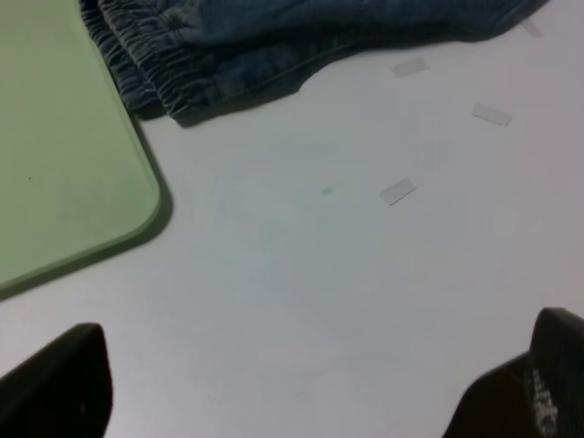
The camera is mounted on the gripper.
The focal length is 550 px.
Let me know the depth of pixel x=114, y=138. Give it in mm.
384 mm
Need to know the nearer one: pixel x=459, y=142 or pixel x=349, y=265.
pixel x=349, y=265
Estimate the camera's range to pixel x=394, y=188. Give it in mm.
367 mm
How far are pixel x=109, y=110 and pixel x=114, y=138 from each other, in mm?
25 mm
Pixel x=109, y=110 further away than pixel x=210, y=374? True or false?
true
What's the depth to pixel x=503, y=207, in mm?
368 mm
